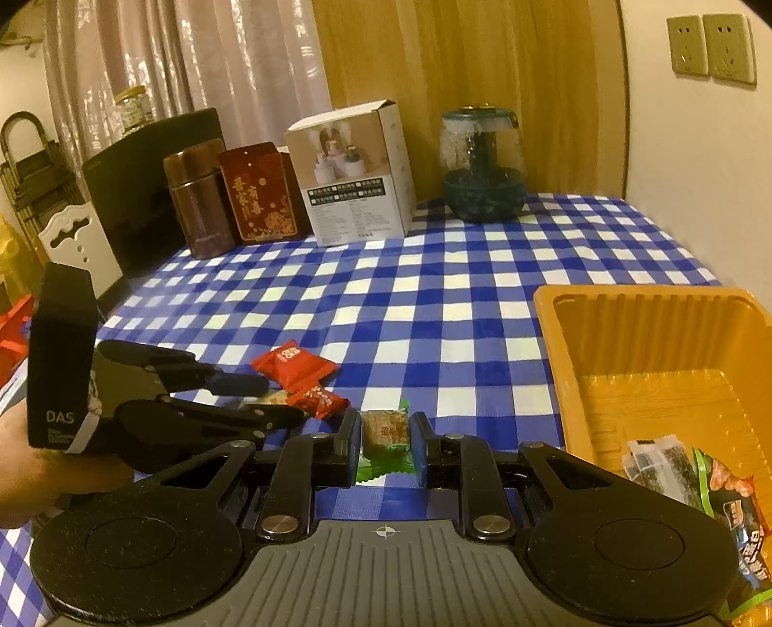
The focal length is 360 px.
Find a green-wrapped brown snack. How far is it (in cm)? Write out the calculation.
Location: (386, 429)
Endpoints: (378, 409), (384, 475)
Size in pixels = sqrt((384 - 378)**2 + (475 - 409)**2) = 66 px
Physical size ~ 2.5 cm
Distance from the camera = focal length * physical size / size in pixels = 360 * 2.5 / 66 = 13.6 cm
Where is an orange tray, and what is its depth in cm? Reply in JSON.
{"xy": [555, 347], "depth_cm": 18.5}
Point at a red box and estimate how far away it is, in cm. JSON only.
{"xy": [258, 193], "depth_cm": 50.7}
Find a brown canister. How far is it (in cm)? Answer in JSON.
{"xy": [198, 197], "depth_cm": 50.4}
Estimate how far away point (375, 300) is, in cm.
37.5
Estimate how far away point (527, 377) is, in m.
0.26
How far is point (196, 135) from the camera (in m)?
0.74
